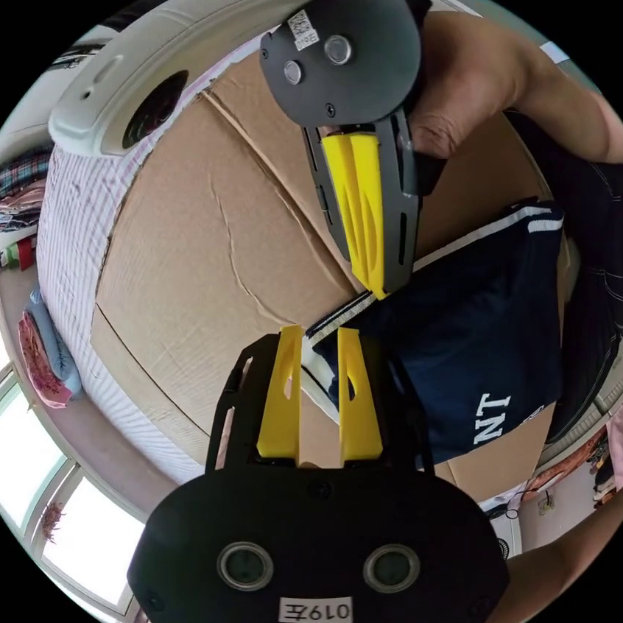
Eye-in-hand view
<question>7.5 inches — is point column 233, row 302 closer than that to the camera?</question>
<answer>no</answer>
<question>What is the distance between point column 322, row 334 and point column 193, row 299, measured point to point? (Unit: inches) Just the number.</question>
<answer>8.7</answer>
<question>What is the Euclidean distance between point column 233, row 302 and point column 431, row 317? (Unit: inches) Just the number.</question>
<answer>10.2</answer>
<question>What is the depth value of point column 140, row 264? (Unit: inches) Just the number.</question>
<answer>11.9</answer>
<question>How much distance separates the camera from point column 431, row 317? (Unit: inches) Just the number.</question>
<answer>7.8</answer>
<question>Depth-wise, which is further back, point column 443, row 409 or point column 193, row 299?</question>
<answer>point column 193, row 299</answer>
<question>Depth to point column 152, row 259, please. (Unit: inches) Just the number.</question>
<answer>11.5</answer>
